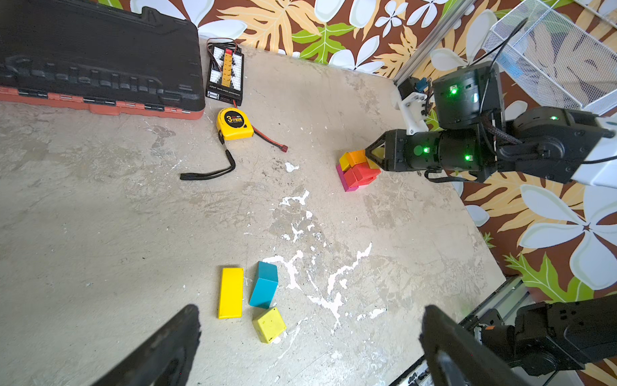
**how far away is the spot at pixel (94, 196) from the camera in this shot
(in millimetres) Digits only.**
294

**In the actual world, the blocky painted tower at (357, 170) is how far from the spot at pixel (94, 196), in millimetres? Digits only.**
408

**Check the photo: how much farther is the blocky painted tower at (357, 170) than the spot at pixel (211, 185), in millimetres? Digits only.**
85

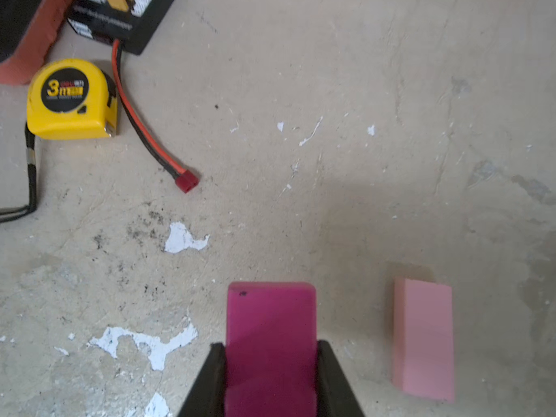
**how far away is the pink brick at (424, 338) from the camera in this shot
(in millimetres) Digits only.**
166

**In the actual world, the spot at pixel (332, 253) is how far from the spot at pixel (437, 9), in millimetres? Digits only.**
233

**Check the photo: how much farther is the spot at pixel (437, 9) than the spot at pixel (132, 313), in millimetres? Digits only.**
75

